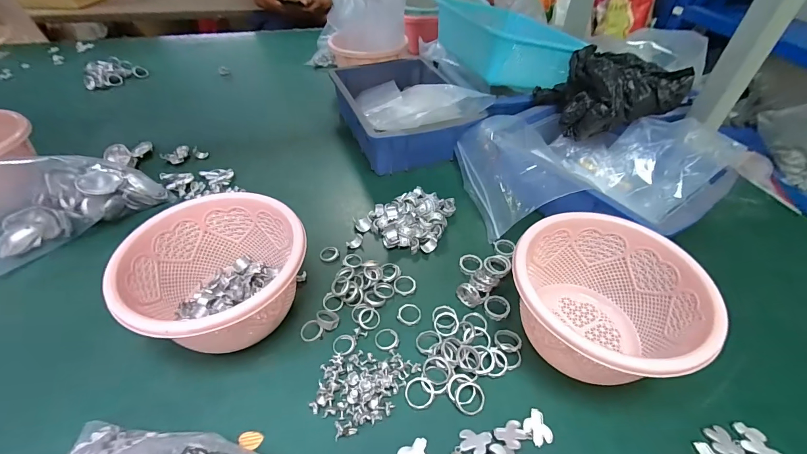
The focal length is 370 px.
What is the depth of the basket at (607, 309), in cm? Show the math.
Endpoints: (518, 303), (726, 305)
True size ≈ 17.9 cm
Apparent size = √((726 − 518)² + (305 − 303)²) = 208 px
Distance from the camera = focal length × true size ÷ apparent size = 370 × 17.9 ÷ 208 = 31.8 cm
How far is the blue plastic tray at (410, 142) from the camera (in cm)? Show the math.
Endpoints: (357, 142), (485, 112)
True size ≈ 21.4 cm
Apparent size = √((485 − 357)² + (142 − 112)²) = 131 px
Distance from the camera = focal length × true size ÷ apparent size = 370 × 21.4 ÷ 131 = 60.4 cm
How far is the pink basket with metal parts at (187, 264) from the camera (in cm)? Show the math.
Endpoints: (104, 271), (300, 270)
True size ≈ 18.2 cm
Apparent size = √((300 − 104)² + (271 − 270)²) = 196 px
Distance from the camera = focal length × true size ÷ apparent size = 370 × 18.2 ÷ 196 = 34.4 cm
